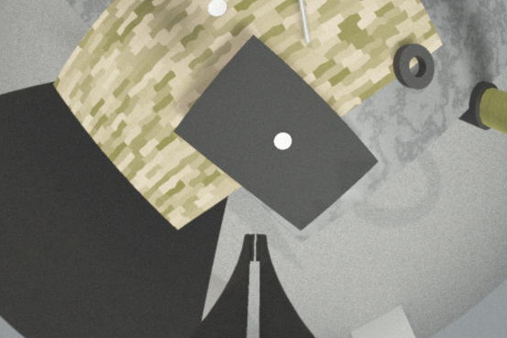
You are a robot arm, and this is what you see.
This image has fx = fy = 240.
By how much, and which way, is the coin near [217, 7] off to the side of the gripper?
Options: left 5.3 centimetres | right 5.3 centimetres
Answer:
left 5.3 centimetres
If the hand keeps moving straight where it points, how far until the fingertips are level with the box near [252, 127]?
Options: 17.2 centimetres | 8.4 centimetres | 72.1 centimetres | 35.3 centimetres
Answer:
17.2 centimetres
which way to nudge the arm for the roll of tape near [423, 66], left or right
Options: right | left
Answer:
right
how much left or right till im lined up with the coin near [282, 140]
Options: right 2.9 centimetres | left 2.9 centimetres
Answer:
right 2.9 centimetres
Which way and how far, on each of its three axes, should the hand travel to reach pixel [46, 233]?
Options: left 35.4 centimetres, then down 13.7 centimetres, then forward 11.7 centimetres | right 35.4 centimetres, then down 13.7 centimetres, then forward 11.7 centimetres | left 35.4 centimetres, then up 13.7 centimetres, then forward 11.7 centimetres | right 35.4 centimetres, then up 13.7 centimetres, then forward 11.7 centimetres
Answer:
left 35.4 centimetres, then down 13.7 centimetres, then forward 11.7 centimetres
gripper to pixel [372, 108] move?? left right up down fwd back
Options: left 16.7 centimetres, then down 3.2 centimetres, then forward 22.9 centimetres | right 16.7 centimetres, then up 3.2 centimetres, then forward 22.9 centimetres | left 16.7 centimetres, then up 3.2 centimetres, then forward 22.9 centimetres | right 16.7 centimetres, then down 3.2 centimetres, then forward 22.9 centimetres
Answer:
right 16.7 centimetres, then up 3.2 centimetres, then forward 22.9 centimetres
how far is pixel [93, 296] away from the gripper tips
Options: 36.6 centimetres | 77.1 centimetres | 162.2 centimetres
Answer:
36.6 centimetres
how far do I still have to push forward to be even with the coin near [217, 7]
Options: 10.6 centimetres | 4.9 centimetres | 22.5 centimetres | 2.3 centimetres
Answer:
22.5 centimetres
